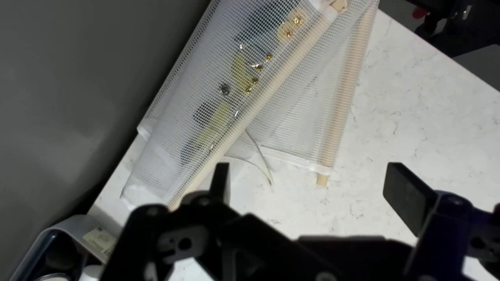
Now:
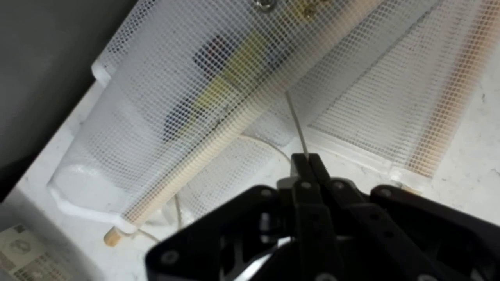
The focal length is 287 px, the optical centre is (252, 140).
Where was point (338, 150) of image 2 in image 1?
[280, 157]
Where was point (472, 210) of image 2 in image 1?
[360, 182]
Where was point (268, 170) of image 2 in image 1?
[243, 174]
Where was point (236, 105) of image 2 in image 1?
[218, 140]
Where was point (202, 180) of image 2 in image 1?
[205, 185]
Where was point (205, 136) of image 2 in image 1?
[204, 159]
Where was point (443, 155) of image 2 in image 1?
[338, 153]
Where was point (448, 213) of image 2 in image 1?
on the gripper
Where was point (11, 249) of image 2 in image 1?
[98, 240]
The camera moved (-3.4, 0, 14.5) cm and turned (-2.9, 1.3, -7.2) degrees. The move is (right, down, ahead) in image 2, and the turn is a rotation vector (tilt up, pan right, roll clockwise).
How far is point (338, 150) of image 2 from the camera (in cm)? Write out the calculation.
Match in image 1: (280, 157)
Lens distortion: small
With the camera's turn undone = (280, 157) rotated by (2.9, -1.3, 7.2) degrees = (272, 145)
Parallax in x = 272 - 338 = -66 px
Pixels from centre = 272 - 252 = 20 px
Depth = (focal length * move right - pixels from centre * move ahead) / parallax = (287 * (-3.4) - 20 * 14.5) / (-66) = (-975.8 - 290) / (-66) = -1265.8 / (-66) = 19.2 cm
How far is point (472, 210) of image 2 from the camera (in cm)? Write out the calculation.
Match in image 1: (360, 182)
Lens distortion: small
With the camera's turn undone = (360, 182) rotated by (2.9, -1.3, 7.2) degrees = (347, 180)
Parallax in x = 347 - 472 = -125 px
Pixels from centre = 347 - 252 = 95 px
Depth = (focal length * move right - pixels from centre * move ahead) / parallax = (287 * (-3.4) - 95 * 14.5) / (-125) = (-975.8 - 1377.5) / (-125) = -2353.3 / (-125) = 18.8 cm
